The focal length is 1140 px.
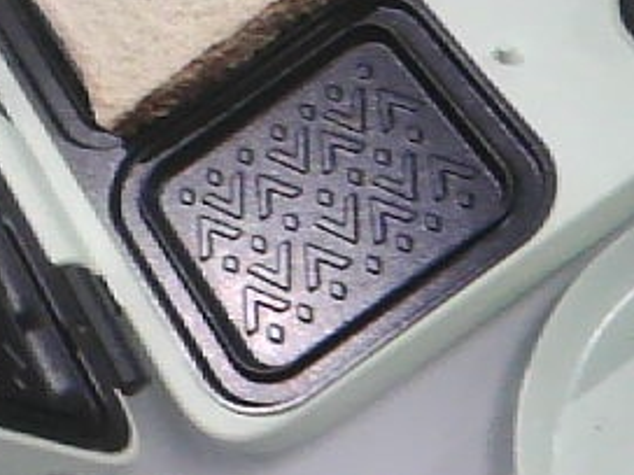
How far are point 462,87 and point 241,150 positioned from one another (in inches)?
3.24

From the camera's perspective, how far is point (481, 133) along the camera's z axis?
384 mm

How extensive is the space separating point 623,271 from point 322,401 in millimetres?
116

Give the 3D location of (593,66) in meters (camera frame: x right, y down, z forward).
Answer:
(0.092, -0.058, 0.380)

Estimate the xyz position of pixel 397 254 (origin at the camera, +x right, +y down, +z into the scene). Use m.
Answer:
(0.027, 0.006, 0.378)

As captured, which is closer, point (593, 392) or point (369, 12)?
point (593, 392)

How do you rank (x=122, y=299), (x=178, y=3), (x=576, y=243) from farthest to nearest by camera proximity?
(x=178, y=3) > (x=122, y=299) > (x=576, y=243)

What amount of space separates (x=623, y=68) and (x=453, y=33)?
0.204 ft

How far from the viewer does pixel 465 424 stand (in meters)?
0.404

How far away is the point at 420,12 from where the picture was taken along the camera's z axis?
0.411 m

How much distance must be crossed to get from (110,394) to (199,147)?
10.5 centimetres

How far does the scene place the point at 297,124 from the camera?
16.24 inches

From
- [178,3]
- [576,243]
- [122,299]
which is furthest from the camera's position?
[178,3]

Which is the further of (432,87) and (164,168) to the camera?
(164,168)

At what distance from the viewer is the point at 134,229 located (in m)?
0.414

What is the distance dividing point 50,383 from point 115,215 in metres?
0.096

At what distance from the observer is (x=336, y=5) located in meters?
0.425

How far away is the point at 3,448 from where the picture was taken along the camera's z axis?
0.292 metres

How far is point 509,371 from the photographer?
406mm

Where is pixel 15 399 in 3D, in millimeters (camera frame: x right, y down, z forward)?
(-79, 43, 311)

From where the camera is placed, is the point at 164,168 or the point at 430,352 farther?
the point at 164,168

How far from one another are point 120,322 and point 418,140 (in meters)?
0.119

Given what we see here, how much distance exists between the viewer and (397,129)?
0.400 meters
